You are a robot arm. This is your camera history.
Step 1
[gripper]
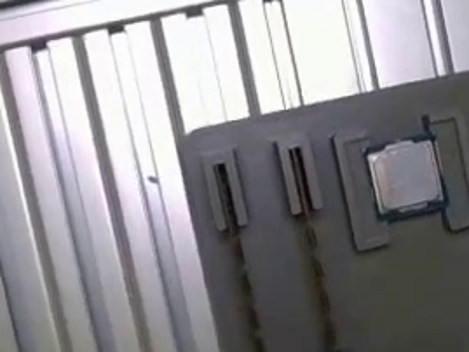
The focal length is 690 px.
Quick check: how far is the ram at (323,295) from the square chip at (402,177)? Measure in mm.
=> 70 mm.
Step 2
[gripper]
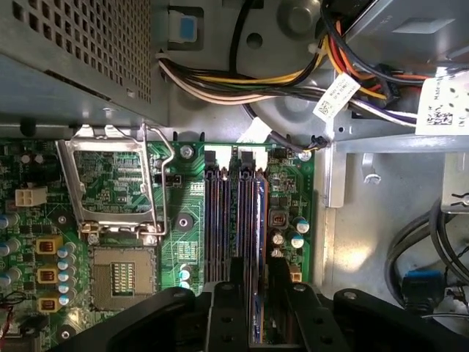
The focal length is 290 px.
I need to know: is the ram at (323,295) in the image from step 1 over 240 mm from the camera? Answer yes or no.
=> Yes.
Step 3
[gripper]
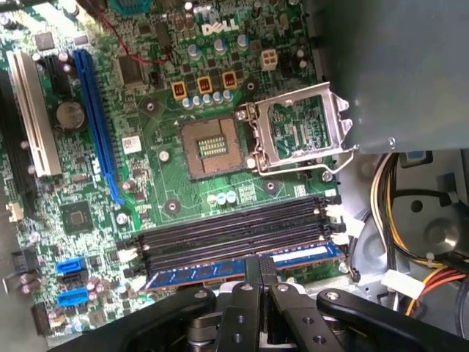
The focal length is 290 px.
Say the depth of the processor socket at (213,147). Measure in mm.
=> 215 mm.
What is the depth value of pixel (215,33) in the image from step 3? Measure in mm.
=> 211 mm.
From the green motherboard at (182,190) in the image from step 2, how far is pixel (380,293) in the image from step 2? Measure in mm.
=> 157 mm.
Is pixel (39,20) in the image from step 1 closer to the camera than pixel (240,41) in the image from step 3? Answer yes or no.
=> No.
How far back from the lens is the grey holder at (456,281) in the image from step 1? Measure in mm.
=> 344 mm.
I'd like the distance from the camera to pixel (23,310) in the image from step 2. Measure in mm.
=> 182 mm.
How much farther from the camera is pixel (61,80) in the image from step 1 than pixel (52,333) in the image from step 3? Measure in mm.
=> 127 mm.
